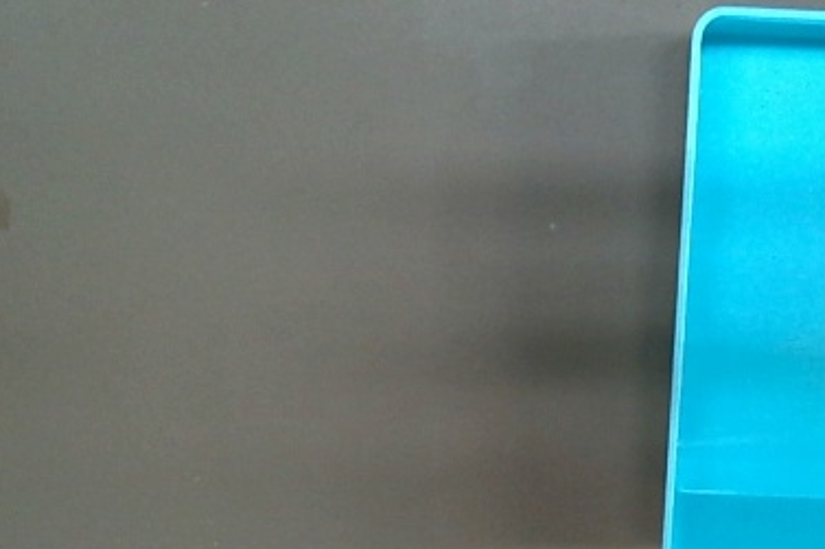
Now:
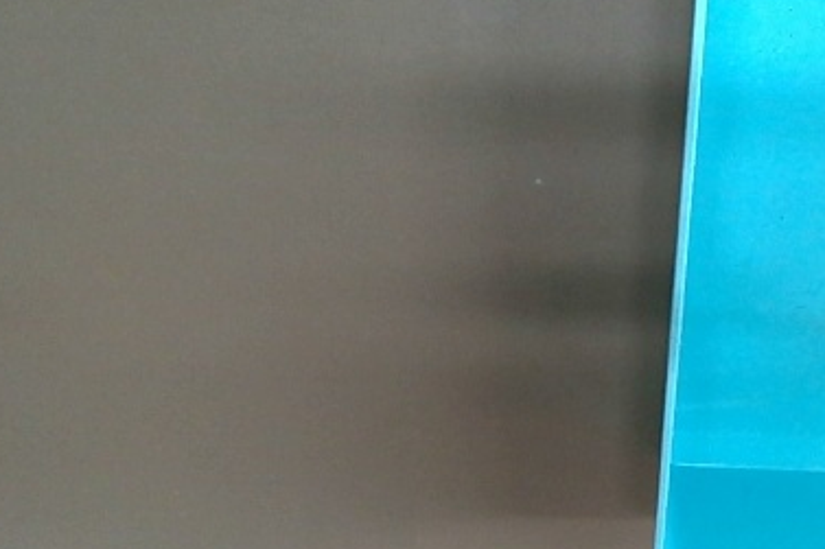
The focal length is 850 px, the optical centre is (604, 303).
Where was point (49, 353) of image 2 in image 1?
[98, 389]
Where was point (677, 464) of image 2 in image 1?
[681, 490]
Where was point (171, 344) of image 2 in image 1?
[211, 380]
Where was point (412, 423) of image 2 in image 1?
[433, 454]
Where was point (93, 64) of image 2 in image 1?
[154, 125]
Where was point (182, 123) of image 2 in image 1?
[231, 177]
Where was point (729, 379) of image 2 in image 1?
[729, 410]
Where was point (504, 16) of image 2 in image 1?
[522, 79]
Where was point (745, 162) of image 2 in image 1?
[739, 208]
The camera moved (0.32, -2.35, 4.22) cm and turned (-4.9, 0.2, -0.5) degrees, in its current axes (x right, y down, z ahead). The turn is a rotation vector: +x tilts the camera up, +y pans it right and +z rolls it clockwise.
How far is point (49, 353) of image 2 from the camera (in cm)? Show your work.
Same point in image 1: (98, 389)
Lens distortion: small
Without the rotation = (98, 389) rotated by (4.9, -0.2, 0.5) degrees = (96, 312)
Shift in x = 96 - 49 = 47 px
Pixels from centre = 96 - 604 = -508 px
Depth = (focal length * move right - pixels from centre * move ahead) / shift = (850 * 0.32 - (-508) * 4.22) / 47 = (272 - (-2143.76)) / 47 = 2415.76 / 47 = 51.4 cm
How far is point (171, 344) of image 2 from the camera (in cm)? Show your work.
Same point in image 1: (211, 380)
Lens distortion: small
Without the rotation = (211, 380) rotated by (4.9, -0.2, 0.5) degrees = (209, 304)
Shift in y = 304 - 344 = -40 px
Pixels from centre = 304 - 303 = 1 px
Depth = (focal length * move down - pixels from centre * move ahead) / shift = (850 * (-2.35) - 1 * 4.22) / (-40) = (-1997.5 - 4.22) / (-40) = -2001.72 / (-40) = 50.0 cm
